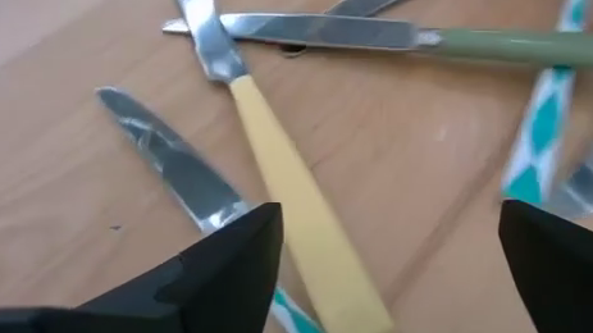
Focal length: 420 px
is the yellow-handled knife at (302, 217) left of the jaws Yes
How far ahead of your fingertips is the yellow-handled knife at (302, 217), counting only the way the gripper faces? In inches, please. 1.0 in
